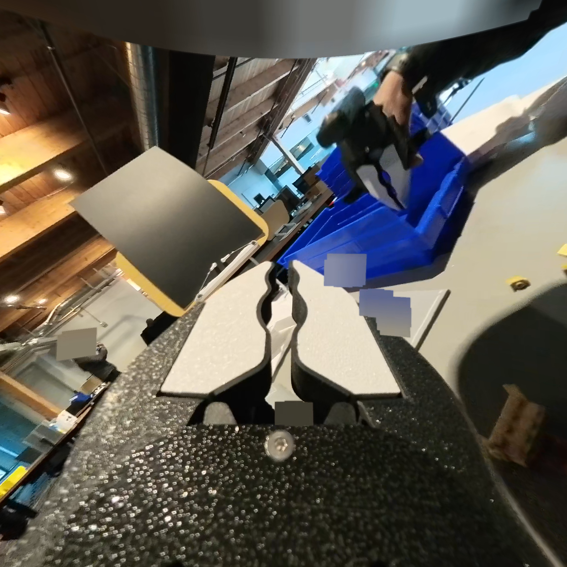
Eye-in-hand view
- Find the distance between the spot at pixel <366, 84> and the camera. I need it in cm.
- About 499.3 cm from the camera.
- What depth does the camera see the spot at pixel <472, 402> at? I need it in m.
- It's 0.163 m away.
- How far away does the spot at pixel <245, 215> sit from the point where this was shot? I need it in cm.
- About 64.1 cm from the camera.
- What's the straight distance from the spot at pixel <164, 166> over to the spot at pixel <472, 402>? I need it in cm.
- They're about 79.5 cm apart.
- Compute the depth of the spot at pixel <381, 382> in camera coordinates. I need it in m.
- It's 0.065 m away.
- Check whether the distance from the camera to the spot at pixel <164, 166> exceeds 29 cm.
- yes
